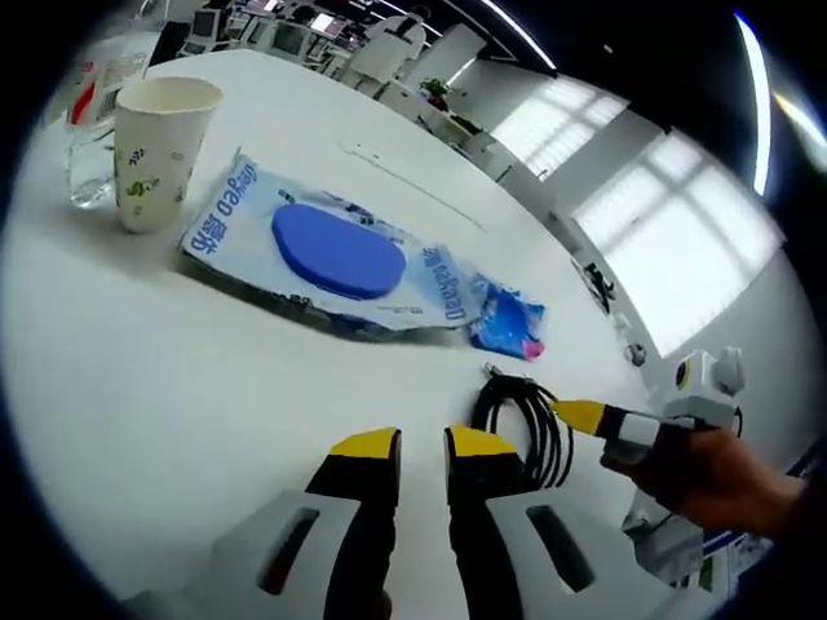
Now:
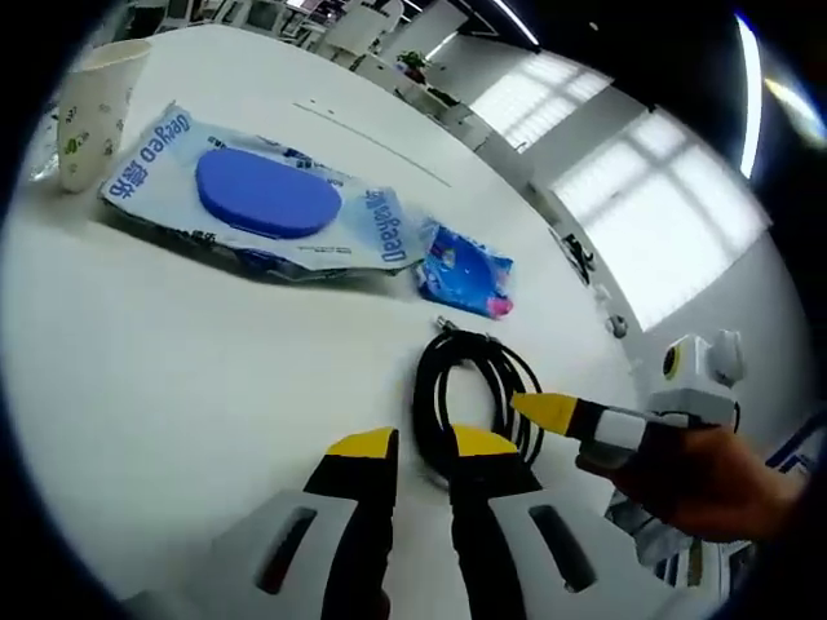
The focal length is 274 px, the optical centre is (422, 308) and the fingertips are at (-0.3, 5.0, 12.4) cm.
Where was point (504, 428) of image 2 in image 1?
[537, 458]
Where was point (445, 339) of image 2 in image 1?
[492, 383]
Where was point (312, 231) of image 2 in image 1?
[386, 291]
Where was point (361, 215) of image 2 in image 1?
[421, 272]
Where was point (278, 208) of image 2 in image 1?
[354, 269]
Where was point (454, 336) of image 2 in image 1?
[499, 380]
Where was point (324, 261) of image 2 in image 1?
[402, 321]
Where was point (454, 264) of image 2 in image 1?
[496, 313]
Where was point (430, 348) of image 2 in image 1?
[482, 392]
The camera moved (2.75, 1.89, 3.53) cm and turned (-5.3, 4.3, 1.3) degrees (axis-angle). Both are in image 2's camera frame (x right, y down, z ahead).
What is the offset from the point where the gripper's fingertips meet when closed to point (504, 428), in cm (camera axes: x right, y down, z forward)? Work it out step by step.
Same point in image 1: (537, 458)
Lens distortion: too large to triangulate
Estimated depth ≈ 18.1 cm
Right of the camera ≈ 6.1 cm
Down from the camera ≈ 8.8 cm
Offset = (right, down, depth) - fingertips = (6.1, 8.8, 18.1) - (-0.3, 5.0, 12.4) = (6.4, 3.8, 5.7) cm
Is that point where the fingertips would close? no
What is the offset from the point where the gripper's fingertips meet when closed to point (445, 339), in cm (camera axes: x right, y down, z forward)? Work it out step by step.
Same point in image 1: (492, 383)
Lens distortion: too large to triangulate
Estimated depth ≈ 18.0 cm
Right of the camera = (x - centre x) · depth / focal length = (445 - 422) · 18.0 / 274 = 1.5 cm
Down from the camera = (y - centre y) · depth / focal length = (339 - 308) · 18.0 / 274 = 2.0 cm
Offset = (right, down, depth) - fingertips = (1.5, 2.0, 18.0) - (-0.3, 5.0, 12.4) = (1.8, -3.0, 5.6) cm
Is that point where the fingertips would close? no
